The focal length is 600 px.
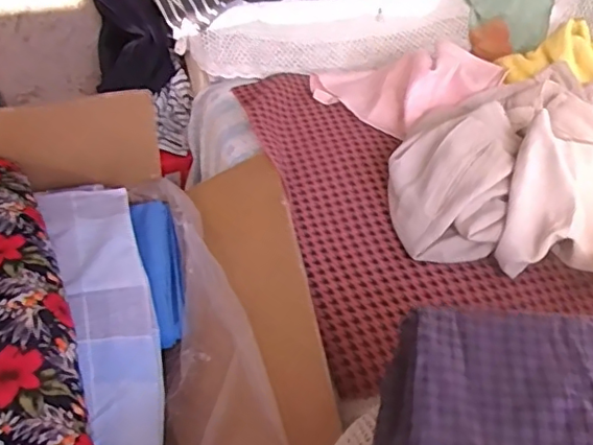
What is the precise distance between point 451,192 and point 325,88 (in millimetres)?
345

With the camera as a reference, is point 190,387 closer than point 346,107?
Yes

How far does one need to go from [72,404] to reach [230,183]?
0.424m

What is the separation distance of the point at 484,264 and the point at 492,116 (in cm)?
20.4

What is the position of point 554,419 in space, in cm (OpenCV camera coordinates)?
(17.9, 13.7, 42.3)

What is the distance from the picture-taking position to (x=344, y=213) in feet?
2.633

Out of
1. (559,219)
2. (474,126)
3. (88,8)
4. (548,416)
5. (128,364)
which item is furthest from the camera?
(88,8)

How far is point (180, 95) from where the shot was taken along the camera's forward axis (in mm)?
1166

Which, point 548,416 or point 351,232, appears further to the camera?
point 351,232

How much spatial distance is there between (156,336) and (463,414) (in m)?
0.352

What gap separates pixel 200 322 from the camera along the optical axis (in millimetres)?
688

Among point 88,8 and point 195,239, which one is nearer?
point 195,239

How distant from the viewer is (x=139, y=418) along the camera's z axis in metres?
0.574

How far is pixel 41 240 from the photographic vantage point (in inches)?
24.92

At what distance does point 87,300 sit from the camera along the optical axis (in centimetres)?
65.4

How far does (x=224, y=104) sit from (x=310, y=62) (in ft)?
0.594

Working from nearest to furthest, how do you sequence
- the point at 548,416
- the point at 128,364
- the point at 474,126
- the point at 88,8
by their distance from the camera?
the point at 548,416
the point at 128,364
the point at 474,126
the point at 88,8

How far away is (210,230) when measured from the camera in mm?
816

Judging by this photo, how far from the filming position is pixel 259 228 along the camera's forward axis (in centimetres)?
76.5

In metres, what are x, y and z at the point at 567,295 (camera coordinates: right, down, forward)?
(0.328, 0.089, 0.748)

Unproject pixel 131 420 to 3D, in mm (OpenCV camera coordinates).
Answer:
(-160, 192, 568)

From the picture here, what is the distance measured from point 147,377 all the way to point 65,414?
4.67 inches

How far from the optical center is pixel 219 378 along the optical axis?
0.635m
